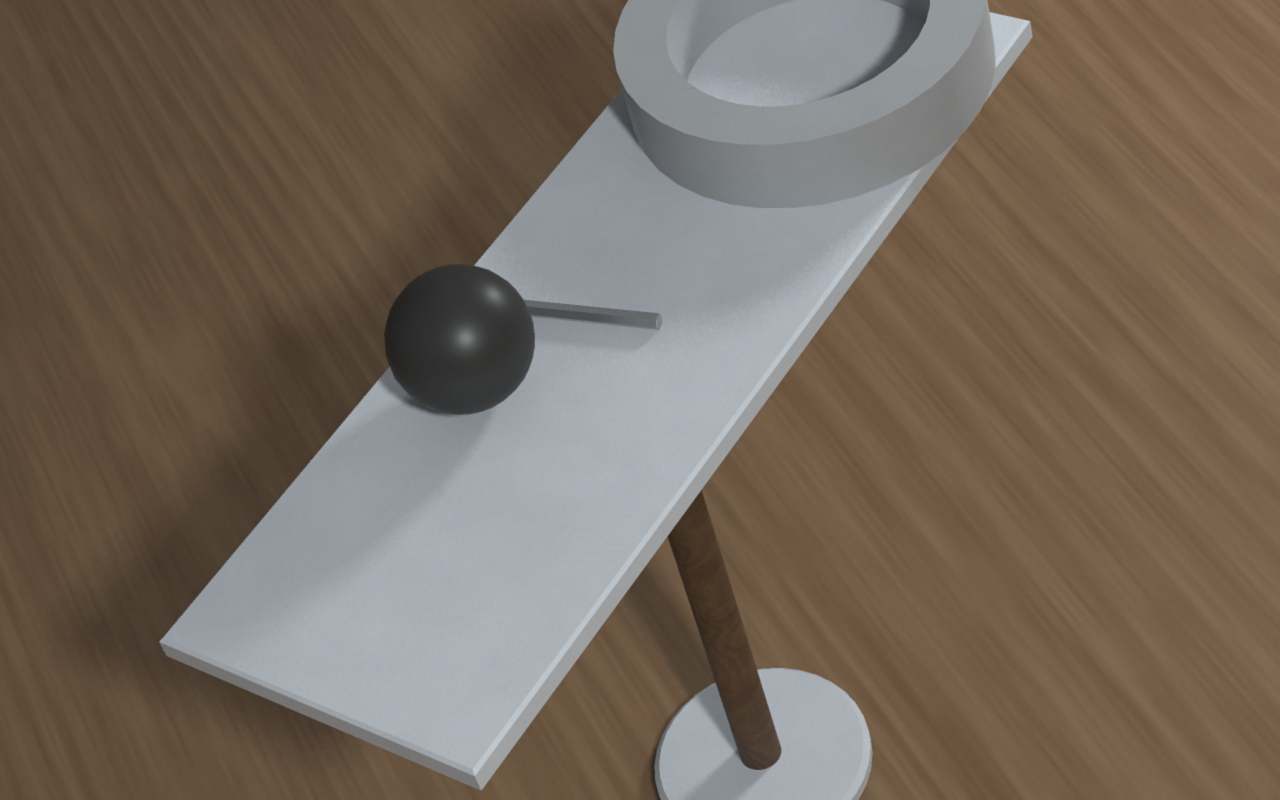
The z-distance from the camera to the spot at (922, 51) is 764 millimetres.
The ball near (459, 339) appears at a camera distance of 712 millimetres.
Going straight from the ball near (459, 339) to the spot at (431, 218) covers 424 millimetres.
The depth at the spot at (431, 218) is 1130 millimetres.
The z-distance from the camera to the spot at (781, 692) is 917 millimetres.
